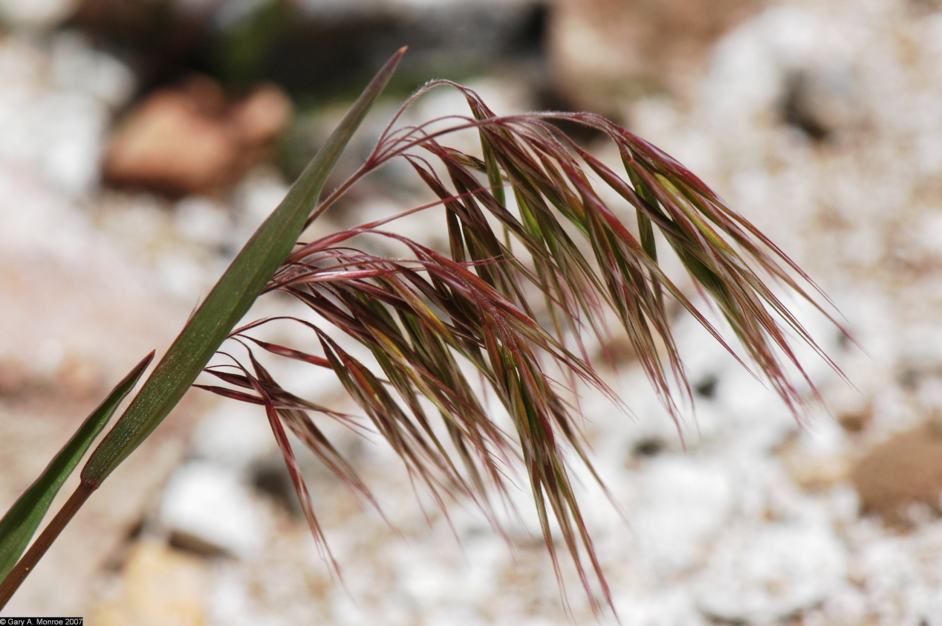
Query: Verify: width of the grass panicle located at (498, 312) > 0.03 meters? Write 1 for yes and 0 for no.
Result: 1
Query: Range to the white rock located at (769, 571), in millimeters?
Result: About 163 millimeters.
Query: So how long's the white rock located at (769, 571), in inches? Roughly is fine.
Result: Somewhere around 1 inch.
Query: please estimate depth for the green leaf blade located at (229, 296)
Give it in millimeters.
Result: About 81 millimeters.
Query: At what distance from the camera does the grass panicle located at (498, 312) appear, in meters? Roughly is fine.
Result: About 0.08 meters from the camera.
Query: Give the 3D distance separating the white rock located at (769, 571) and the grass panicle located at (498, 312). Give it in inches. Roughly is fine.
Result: Estimated: 4 inches.
